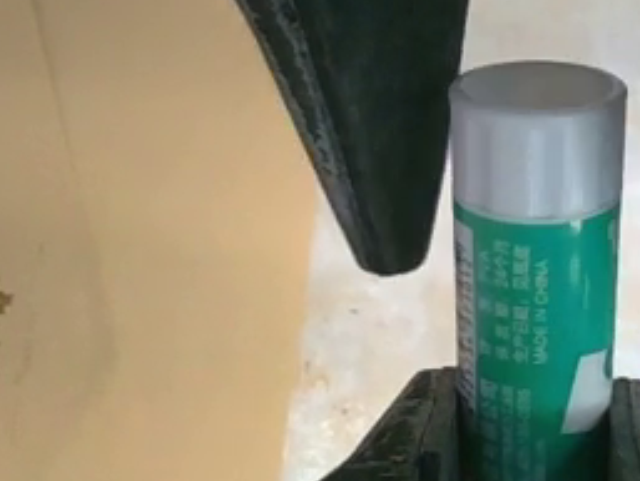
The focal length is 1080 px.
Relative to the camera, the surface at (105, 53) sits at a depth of 12.6 inches.
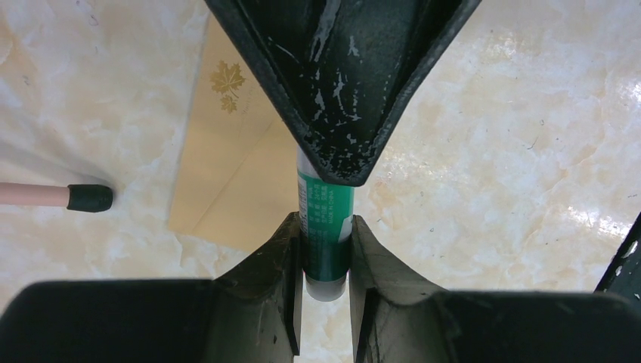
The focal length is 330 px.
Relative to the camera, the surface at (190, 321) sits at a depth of 1.4 inches.
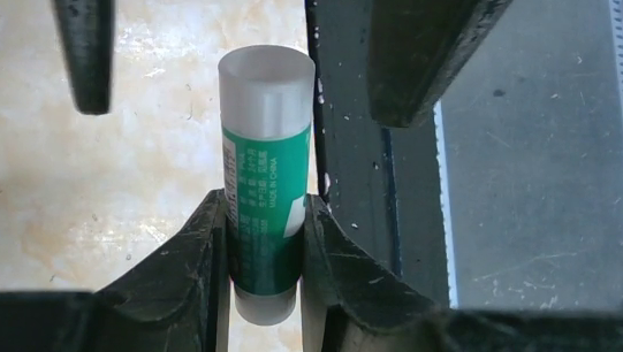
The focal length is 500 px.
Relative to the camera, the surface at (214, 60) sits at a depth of 11.8 inches.
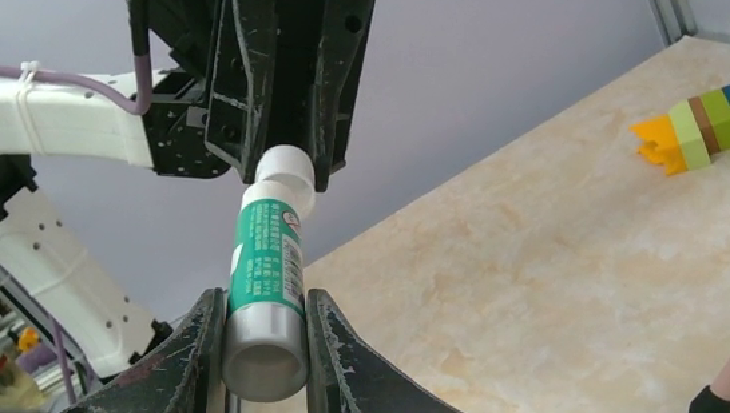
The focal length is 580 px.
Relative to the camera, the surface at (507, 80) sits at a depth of 34.0 inches.
